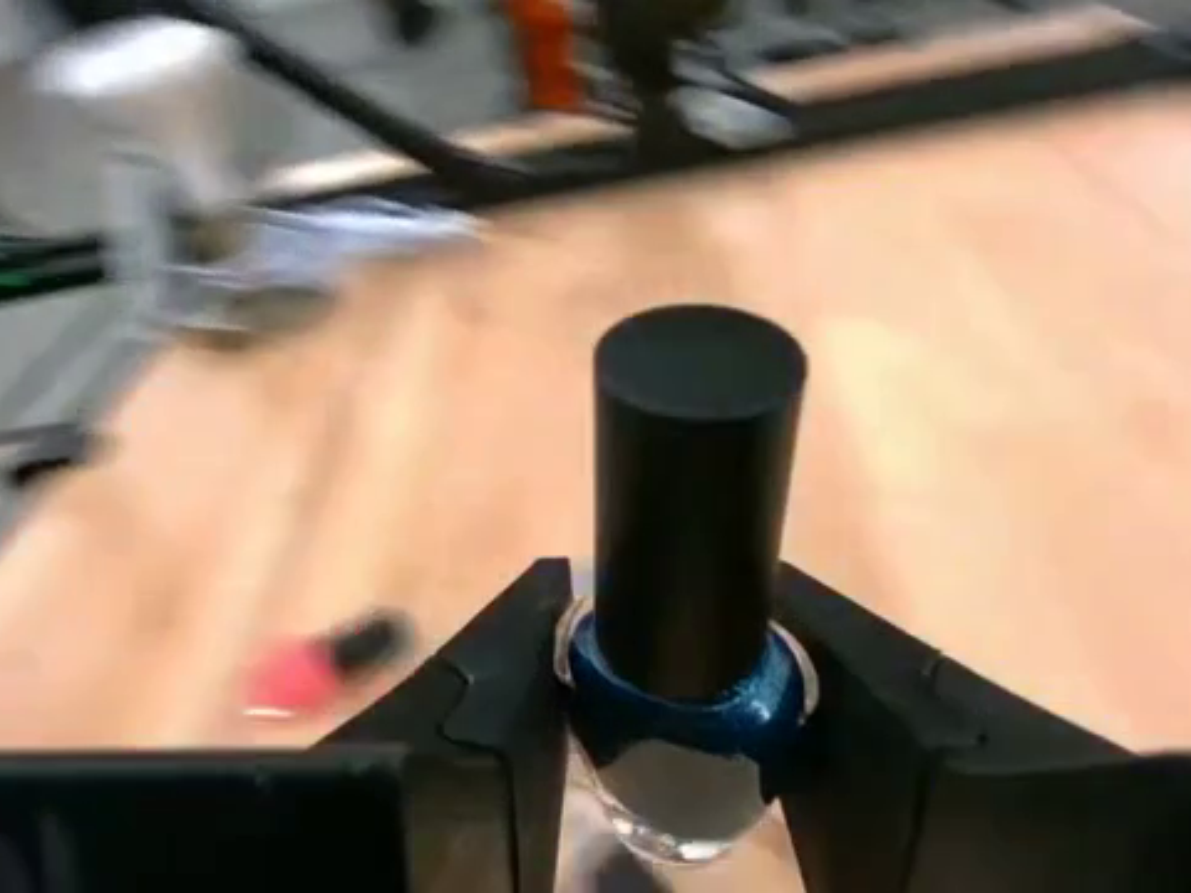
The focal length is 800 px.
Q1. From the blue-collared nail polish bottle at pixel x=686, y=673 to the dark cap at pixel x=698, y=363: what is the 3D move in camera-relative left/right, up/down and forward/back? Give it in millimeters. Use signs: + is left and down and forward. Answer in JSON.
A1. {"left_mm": 0, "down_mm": -27, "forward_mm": -6}

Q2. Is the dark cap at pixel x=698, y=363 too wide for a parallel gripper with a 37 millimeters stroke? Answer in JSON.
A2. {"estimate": false}

